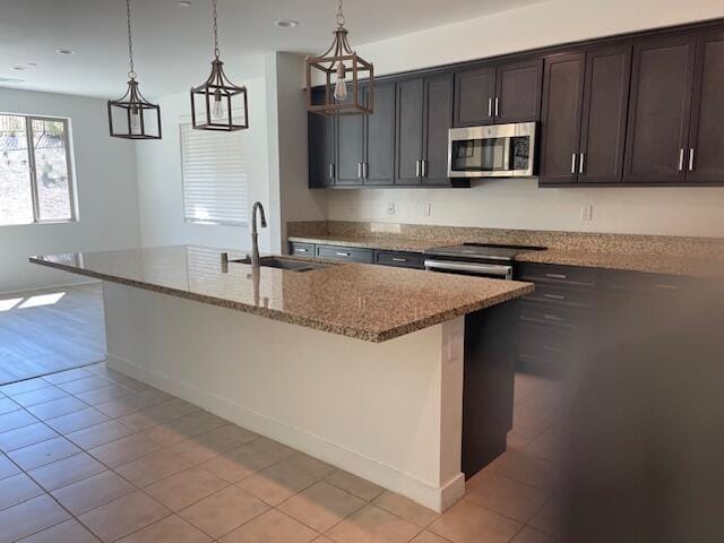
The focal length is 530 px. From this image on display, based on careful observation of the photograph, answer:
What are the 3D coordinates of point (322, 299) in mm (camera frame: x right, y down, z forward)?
(-161, 114, 2205)

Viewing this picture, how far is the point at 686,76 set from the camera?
10.7 ft

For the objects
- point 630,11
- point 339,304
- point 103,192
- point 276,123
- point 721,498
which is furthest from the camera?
point 103,192

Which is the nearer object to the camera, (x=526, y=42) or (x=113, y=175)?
(x=526, y=42)

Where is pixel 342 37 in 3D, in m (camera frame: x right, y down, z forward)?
(-0.08, -1.00, 2.28)

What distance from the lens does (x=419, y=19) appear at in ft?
13.6

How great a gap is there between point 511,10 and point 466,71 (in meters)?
0.52

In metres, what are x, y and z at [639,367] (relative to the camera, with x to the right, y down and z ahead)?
(0.23, 0.08, 0.45)

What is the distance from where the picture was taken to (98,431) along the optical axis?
3.03m

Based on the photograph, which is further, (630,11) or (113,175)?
(113,175)

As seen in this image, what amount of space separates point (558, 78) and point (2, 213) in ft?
22.5

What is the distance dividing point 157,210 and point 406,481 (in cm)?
669

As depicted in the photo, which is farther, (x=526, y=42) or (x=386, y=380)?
(x=526, y=42)

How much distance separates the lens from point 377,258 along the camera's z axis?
4.62 meters

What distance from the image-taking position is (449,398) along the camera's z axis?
7.34 ft

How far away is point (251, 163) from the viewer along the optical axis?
6.34 meters

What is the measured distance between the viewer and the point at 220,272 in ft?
9.76

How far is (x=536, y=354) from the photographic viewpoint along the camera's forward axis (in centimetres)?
380

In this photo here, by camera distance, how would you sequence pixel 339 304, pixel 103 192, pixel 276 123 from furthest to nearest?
pixel 103 192 → pixel 276 123 → pixel 339 304

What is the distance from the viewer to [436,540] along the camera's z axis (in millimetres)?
2066

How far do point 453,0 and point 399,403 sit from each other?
287cm

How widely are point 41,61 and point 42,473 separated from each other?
177 inches

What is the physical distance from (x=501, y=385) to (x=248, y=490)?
1296mm
